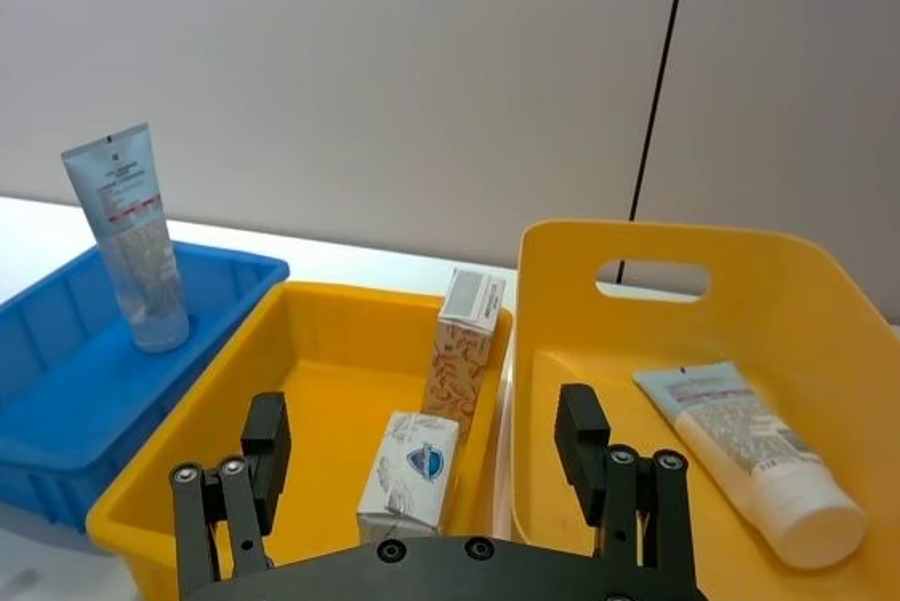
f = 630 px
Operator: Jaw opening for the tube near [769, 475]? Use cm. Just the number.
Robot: 5.8
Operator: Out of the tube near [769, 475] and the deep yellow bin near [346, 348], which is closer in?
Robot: tube
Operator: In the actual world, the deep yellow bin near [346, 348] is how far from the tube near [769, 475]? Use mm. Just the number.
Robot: 288
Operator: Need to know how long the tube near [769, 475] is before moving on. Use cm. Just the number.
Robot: 17.2
